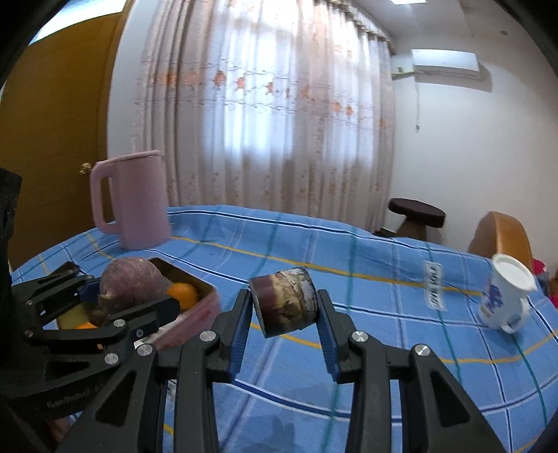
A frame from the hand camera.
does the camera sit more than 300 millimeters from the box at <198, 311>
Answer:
no
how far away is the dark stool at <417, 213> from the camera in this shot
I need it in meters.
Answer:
1.621 meters
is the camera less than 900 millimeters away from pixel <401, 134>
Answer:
no
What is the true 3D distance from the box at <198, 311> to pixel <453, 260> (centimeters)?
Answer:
41.7 centimeters
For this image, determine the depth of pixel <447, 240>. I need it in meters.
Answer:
1.843 meters
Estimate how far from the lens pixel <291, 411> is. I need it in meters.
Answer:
0.145 meters
